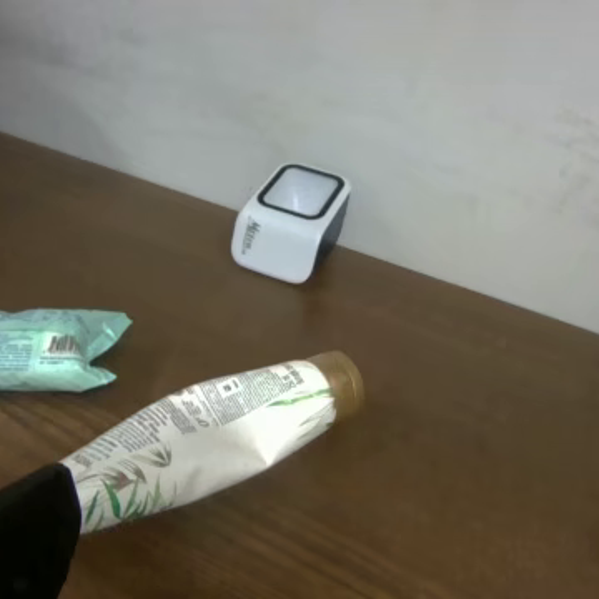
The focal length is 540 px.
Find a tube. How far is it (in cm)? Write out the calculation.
Pixel: (230, 425)
Opposite edges: (194, 387), (232, 482)
Apparent size = sqrt((232 - 194)**2 + (482 - 387)**2) = 102 px
True size ~ 5.9 cm
Distance from the camera = focal length * true size / apparent size = 540 * 5.9 / 102 = 31.2 cm
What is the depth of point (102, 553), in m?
0.26
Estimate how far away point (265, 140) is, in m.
0.66
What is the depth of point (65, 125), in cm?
75.3
